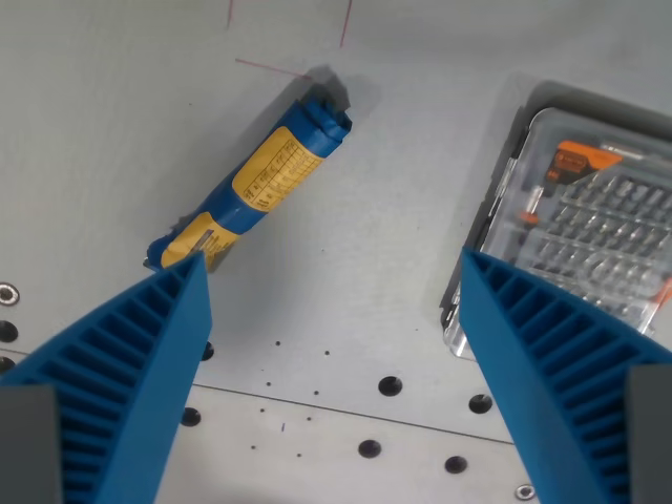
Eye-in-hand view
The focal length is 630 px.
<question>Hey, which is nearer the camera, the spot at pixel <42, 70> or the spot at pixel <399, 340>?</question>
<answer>The spot at pixel <42, 70>.</answer>
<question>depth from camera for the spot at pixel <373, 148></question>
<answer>Roughly 15.5 inches.</answer>
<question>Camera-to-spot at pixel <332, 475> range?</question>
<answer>Roughly 20.2 inches.</answer>
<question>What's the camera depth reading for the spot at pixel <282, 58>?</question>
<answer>Roughly 14.5 inches.</answer>
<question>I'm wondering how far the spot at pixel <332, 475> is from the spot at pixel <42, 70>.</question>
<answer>Roughly 14.1 inches.</answer>
